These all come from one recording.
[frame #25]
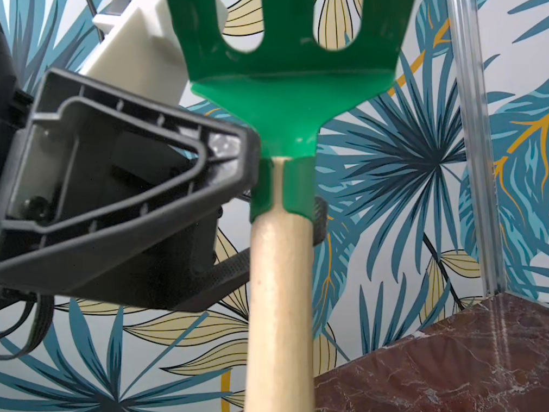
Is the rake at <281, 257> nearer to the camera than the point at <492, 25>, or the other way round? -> the rake at <281, 257>
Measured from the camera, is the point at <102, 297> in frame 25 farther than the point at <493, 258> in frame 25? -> no
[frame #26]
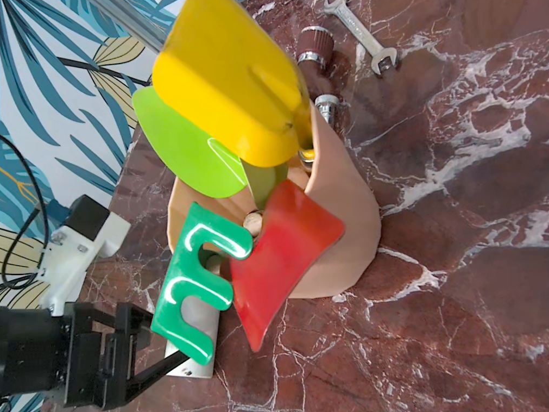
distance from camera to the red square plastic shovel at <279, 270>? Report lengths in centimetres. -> 16.7 centimetres
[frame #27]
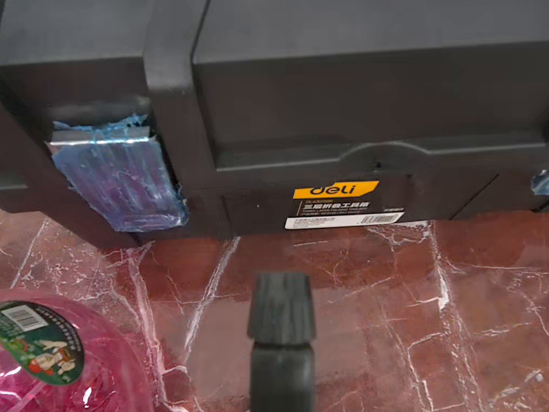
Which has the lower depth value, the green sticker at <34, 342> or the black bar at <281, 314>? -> the black bar
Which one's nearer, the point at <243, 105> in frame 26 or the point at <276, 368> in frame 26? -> the point at <243, 105> in frame 26
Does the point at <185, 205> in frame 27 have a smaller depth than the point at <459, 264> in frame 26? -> yes
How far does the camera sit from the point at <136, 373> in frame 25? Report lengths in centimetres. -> 59.0 centimetres
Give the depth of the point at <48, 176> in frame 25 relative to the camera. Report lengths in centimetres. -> 11.4 centimetres
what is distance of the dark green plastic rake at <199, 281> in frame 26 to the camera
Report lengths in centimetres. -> 19.4 centimetres
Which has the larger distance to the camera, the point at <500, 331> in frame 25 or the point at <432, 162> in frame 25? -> the point at <432, 162> in frame 25
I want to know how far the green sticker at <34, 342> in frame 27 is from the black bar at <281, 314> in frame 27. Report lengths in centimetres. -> 12.6 centimetres
